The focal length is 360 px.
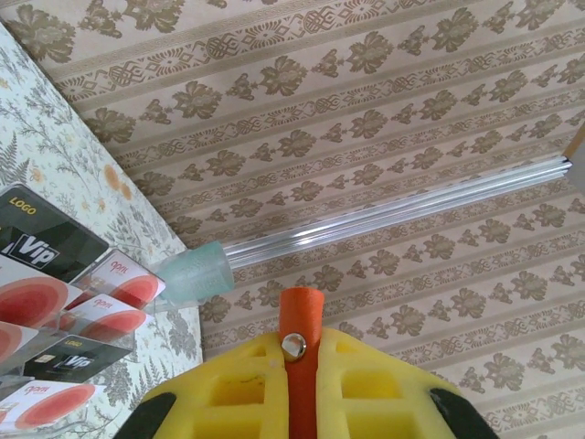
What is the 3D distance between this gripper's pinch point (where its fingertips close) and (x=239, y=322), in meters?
0.746

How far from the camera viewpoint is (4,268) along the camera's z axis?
0.195 m

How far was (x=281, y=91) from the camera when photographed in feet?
1.824

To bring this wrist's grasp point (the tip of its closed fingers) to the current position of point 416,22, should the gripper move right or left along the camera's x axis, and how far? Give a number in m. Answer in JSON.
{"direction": "right", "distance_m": 0.174}

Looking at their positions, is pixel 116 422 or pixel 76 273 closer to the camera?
pixel 76 273

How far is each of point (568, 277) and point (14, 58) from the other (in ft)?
3.295

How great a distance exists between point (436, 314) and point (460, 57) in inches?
19.50

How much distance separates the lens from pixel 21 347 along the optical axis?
22.8 centimetres

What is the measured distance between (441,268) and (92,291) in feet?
2.375

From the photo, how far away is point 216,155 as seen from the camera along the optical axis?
0.629 m

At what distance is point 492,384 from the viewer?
0.661 metres

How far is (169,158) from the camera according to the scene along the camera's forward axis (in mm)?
612

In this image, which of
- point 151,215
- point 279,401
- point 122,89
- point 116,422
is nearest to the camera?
point 279,401

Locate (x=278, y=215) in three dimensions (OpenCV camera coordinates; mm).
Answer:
(-40, -11, 816)

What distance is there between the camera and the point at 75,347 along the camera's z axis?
266mm

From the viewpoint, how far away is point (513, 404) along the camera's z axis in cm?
63.9

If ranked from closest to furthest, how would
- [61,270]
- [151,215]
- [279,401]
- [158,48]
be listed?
1. [279,401]
2. [61,270]
3. [158,48]
4. [151,215]

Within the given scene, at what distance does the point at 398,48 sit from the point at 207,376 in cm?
58.4

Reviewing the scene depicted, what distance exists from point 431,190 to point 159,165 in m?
0.628

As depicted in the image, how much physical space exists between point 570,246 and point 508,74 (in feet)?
1.383

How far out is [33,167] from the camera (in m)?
0.371

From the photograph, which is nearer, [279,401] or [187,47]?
[279,401]

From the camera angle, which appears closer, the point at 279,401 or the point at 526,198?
the point at 279,401

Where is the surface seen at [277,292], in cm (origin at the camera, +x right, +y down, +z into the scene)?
(-4.2, 16.7, 82.8)

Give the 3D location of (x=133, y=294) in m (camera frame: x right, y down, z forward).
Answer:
(-0.143, 0.066, 0.313)

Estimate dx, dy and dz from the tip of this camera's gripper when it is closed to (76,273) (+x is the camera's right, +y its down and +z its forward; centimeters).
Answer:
(-15.8, 0.4, 15.8)

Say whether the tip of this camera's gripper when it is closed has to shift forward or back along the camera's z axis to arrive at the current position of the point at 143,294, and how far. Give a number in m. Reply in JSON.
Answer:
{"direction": "forward", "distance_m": 0.229}
